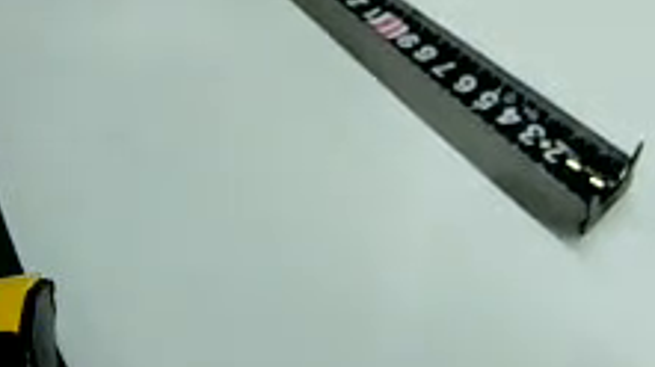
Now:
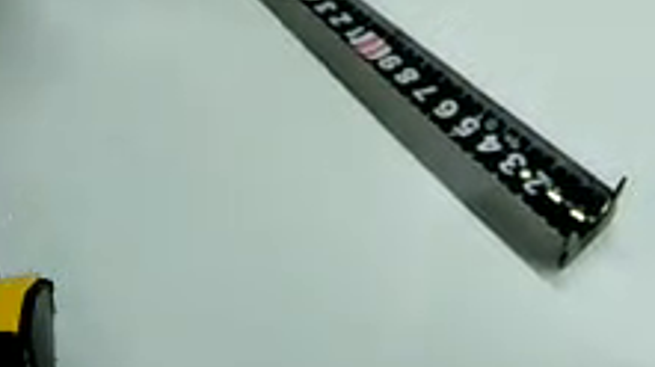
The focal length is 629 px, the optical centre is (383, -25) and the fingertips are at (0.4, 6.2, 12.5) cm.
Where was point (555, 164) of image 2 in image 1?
[574, 134]
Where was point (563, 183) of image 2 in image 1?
[582, 152]
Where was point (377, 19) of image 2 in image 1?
[393, 0]
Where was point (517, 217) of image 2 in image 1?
[538, 186]
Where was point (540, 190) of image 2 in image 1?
[560, 159]
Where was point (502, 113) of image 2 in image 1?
[520, 87]
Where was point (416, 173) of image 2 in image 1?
[435, 148]
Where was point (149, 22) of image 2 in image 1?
[160, 9]
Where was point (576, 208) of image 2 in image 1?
[595, 175]
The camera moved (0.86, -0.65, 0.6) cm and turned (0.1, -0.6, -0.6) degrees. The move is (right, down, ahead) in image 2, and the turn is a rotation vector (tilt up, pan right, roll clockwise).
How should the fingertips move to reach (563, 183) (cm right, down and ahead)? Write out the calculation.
Same point in image 1: (582, 152)
Lens distortion: too large to triangulate
Estimated depth: about 16.9 cm
Right of the camera: about 5.2 cm
Down from the camera: about 6.0 cm
Offset = (right, down, depth) - fingertips = (5.2, 6.0, 16.9) - (0.4, 6.2, 12.5) = (4.8, -0.2, 4.4) cm
Between the fingers? no
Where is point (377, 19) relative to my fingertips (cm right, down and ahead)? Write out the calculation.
Same point in image 1: (393, 0)
Lens distortion: small
Corrected for the turn = (393, 0) rotated by (-0.1, 0.6, 0.6) degrees = (399, 1)
Shift in x = 399 - 377 = 22 px
Pixels from centre = 399 - 383 = 16 px
Depth = (focal length * move right - pixels from centre * move ahead) / shift = (629 * 0.86 - 16 * 0.6) / 22 = (540.94 - 9.6) / 22 = 531.34 / 22 = 24.2 cm
Right of the camera = (x - centre x) * depth / focal length = (377 - 383) * 24.2 / 629 = -0.2 cm
Down from the camera = (y - centre y) * depth / focal length = (19 - (-25)) * 24.2 / 629 = 1.7 cm
Offset = (right, down, depth) - fingertips = (-0.2, 1.7, 24.2) - (0.4, 6.2, 12.5) = (-0.6, -4.5, 11.7) cm
Between the fingers? no
